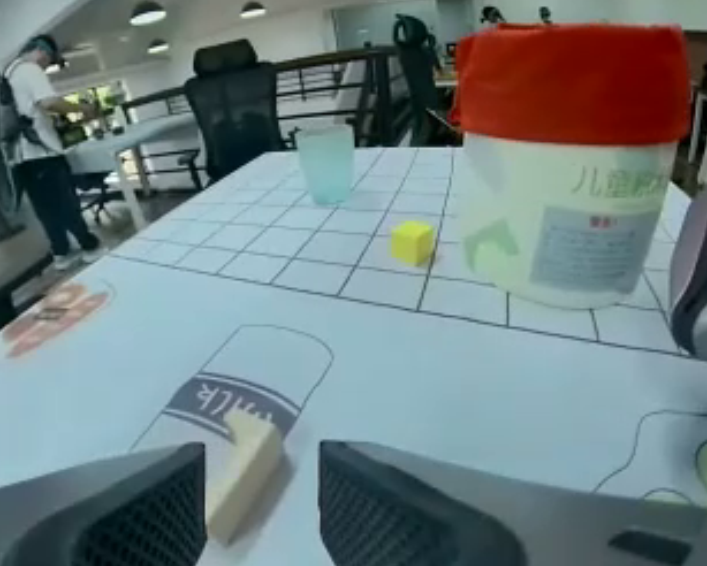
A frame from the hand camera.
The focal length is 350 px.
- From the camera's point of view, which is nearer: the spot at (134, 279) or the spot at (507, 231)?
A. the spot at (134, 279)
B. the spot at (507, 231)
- B
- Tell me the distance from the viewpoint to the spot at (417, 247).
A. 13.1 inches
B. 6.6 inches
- A
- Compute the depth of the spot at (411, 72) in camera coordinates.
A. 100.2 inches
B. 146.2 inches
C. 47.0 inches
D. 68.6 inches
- D
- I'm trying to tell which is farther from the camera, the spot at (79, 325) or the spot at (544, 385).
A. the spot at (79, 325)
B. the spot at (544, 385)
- A
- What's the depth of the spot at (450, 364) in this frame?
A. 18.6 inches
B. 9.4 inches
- B
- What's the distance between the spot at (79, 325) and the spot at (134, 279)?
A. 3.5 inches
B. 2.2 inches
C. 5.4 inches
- A
